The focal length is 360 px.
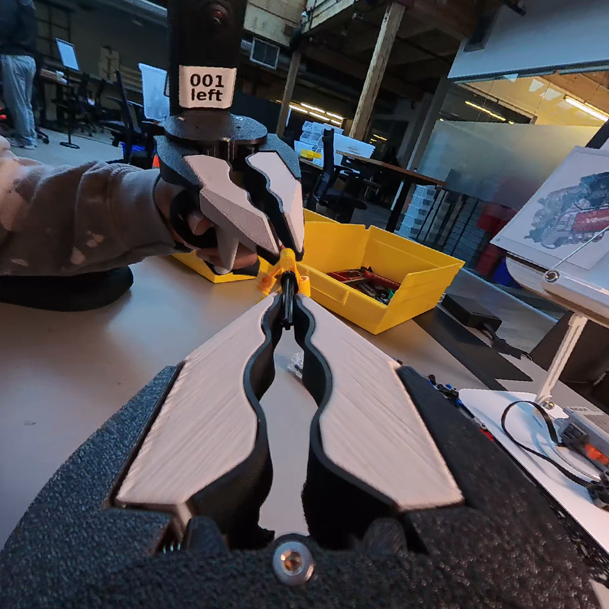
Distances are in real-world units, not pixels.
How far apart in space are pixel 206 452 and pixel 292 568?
2.9 cm

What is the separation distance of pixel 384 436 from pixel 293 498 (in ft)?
0.62

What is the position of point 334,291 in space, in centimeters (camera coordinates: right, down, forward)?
(4.3, -1.6, 52.8)

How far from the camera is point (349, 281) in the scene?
2.171 feet

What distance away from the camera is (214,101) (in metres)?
0.27

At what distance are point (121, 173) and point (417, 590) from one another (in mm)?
365

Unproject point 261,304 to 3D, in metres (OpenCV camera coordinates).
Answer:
(-0.015, 0.001, 0.125)

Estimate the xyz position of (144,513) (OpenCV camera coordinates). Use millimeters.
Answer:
(-28, 37, 58)

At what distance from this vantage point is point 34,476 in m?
0.20

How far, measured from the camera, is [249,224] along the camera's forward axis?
7.72 inches

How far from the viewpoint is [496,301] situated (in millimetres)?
3966

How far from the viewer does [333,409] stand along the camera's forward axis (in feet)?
0.27

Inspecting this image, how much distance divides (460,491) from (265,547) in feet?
0.58

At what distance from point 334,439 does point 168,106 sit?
3.02 m

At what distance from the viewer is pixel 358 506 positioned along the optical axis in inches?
2.56

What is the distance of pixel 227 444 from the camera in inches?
2.81

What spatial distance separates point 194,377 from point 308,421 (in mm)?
237

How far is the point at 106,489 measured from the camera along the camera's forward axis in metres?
0.06
